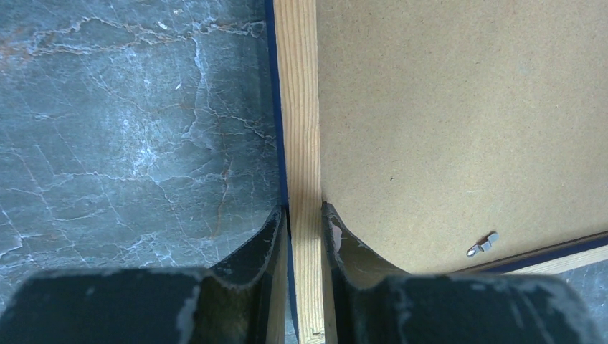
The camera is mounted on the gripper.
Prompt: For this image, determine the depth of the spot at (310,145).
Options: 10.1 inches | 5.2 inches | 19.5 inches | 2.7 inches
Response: 5.2 inches

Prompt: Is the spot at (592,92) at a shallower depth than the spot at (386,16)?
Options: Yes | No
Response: No

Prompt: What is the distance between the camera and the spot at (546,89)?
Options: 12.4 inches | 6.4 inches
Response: 6.4 inches

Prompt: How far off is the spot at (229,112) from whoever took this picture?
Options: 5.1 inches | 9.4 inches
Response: 5.1 inches

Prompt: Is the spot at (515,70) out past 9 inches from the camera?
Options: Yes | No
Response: No

